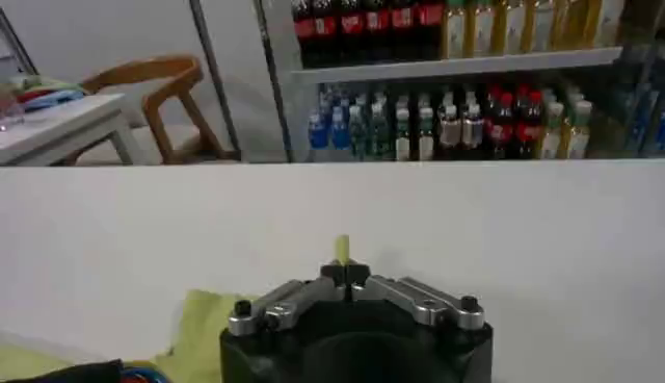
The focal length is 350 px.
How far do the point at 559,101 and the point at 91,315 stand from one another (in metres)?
1.267

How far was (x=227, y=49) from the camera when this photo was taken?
1.702 meters

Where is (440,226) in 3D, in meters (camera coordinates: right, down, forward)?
(0.084, 0.023, 0.280)

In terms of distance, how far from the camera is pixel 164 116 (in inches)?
77.63

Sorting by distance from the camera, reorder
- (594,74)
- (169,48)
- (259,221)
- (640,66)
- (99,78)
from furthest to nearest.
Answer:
(169,48) > (99,78) > (594,74) > (640,66) > (259,221)

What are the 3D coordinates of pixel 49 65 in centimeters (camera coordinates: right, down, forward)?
(-169.7, -78.4, 201.0)

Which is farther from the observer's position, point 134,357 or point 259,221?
point 259,221

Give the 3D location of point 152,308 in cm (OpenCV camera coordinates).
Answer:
(-13.4, 8.0, 24.7)

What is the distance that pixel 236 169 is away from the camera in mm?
416

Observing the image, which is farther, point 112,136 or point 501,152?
point 501,152

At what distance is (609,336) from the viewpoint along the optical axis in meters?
0.185

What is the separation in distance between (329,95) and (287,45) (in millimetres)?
268

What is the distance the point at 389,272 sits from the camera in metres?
0.246

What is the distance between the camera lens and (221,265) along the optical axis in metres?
0.276

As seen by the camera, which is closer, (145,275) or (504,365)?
(504,365)

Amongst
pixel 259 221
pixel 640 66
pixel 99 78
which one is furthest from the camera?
pixel 99 78

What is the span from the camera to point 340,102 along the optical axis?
123.6 cm

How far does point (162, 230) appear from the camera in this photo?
0.330m

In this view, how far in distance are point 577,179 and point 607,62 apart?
830 mm

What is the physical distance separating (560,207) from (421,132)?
33.92 inches

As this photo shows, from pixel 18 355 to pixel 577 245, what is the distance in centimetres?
38.9

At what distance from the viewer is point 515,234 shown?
0.260 metres

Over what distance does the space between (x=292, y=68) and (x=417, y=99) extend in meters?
0.437
